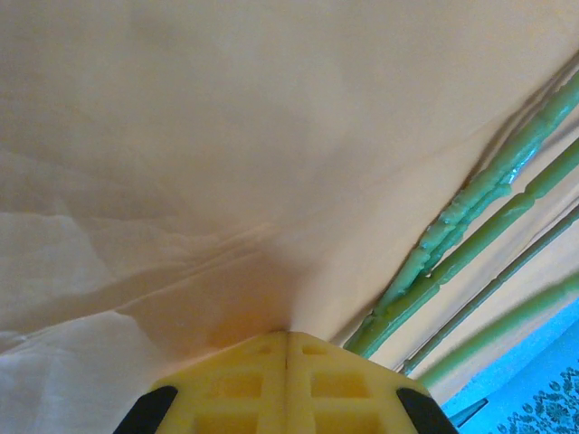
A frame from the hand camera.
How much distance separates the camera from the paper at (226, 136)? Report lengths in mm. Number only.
52
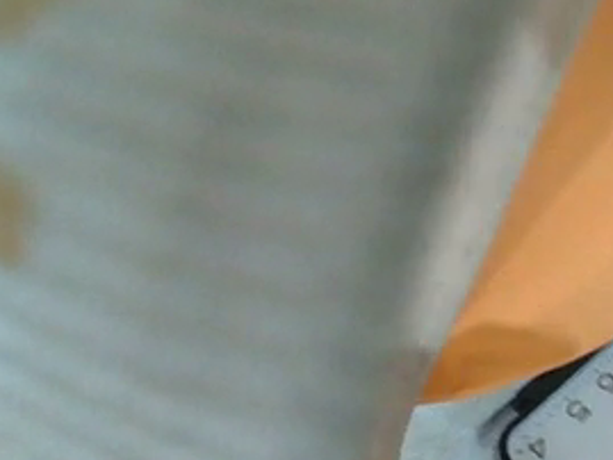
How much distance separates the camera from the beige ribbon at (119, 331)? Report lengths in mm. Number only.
48
